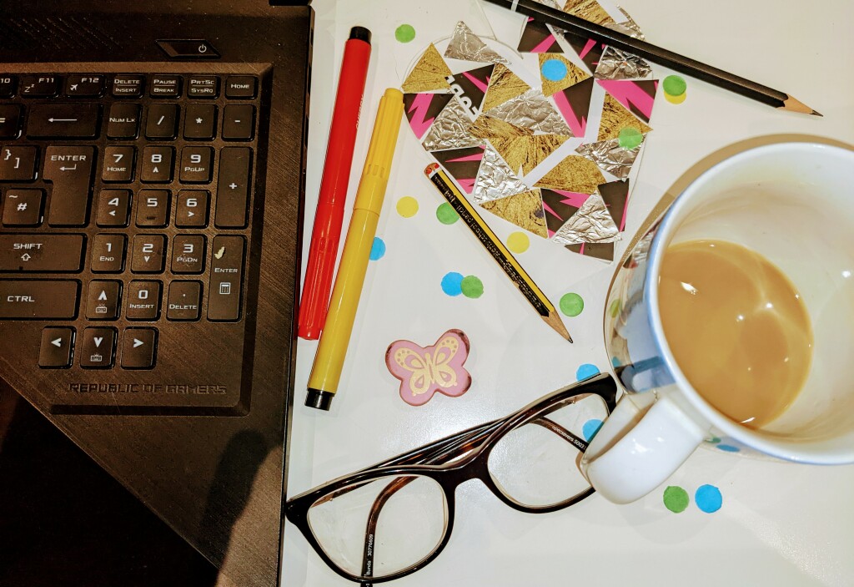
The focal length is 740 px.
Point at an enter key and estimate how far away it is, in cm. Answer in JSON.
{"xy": [69, 184], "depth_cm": 29.7}
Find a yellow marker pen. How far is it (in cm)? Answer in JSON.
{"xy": [354, 255], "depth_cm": 32.6}
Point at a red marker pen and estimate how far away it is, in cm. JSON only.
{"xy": [334, 185], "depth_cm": 33.2}
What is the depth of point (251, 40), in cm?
31.7
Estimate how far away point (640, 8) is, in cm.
36.7
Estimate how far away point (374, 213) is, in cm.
33.1
